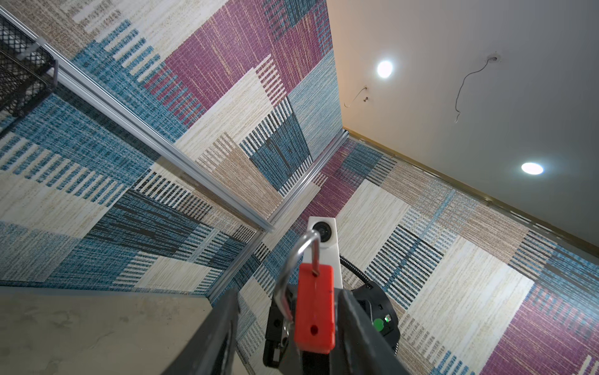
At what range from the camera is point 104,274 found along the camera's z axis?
1.815 ft

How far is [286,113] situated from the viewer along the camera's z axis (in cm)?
70.7

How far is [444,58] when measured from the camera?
1.338m

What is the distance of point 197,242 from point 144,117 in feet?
1.446

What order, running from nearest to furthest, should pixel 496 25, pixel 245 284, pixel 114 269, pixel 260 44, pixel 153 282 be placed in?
pixel 260 44 < pixel 114 269 < pixel 153 282 < pixel 245 284 < pixel 496 25

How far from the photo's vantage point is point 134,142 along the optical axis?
1.513 feet

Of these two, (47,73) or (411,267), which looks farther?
(411,267)

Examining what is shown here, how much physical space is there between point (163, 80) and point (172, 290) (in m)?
0.664

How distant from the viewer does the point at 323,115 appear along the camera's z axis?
2.776ft

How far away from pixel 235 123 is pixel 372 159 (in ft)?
2.059

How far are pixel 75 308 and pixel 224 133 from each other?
19.63 inches

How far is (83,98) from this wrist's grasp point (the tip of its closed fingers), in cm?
44.1

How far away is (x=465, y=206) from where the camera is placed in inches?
29.03

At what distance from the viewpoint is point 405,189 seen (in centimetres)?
82.8

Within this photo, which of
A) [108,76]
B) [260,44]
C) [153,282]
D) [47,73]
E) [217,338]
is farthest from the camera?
[153,282]

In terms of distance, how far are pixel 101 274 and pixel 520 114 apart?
7.247ft

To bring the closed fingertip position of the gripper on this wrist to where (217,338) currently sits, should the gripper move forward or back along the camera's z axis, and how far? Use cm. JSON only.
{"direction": "back", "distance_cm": 2.8}

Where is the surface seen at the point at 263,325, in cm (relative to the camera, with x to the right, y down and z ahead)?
(-9.2, 52.2, 81.5)

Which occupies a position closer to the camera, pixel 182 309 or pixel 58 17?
pixel 58 17

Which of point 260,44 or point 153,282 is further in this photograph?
point 153,282

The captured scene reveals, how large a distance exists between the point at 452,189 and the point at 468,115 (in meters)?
1.170

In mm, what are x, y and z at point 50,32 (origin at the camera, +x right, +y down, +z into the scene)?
(-351, -206, 309)

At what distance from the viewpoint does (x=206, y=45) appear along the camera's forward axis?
1.482 ft

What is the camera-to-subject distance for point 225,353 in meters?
0.062

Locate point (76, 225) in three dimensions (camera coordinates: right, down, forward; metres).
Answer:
(-0.462, 0.091, 0.460)

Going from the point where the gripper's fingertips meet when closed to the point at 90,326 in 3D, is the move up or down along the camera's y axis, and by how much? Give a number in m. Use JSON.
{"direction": "down", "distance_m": 0.244}

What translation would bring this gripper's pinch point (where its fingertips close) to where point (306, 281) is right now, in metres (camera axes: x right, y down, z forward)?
(0.011, 0.002, 0.025)
